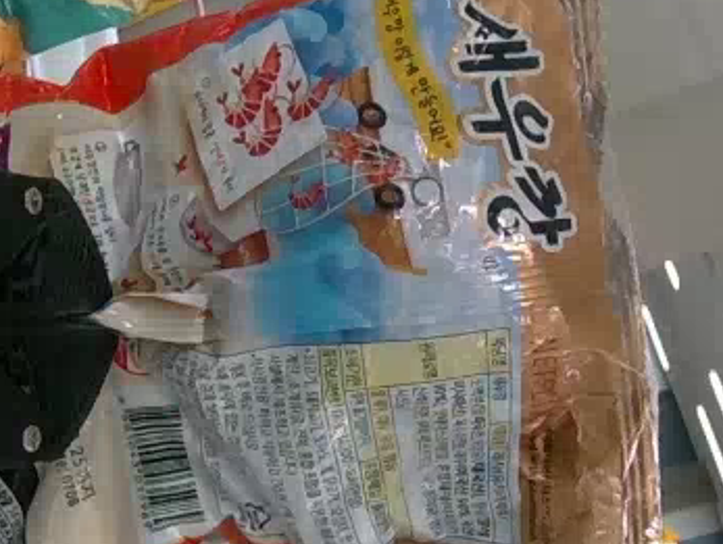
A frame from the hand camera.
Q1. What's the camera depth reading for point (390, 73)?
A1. It's about 6.8 inches away.

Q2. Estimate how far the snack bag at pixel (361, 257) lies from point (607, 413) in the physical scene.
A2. roughly 2.5 inches

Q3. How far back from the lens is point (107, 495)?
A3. Close to 7.8 inches.

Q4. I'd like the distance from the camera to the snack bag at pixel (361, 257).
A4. It's about 6.7 inches away.

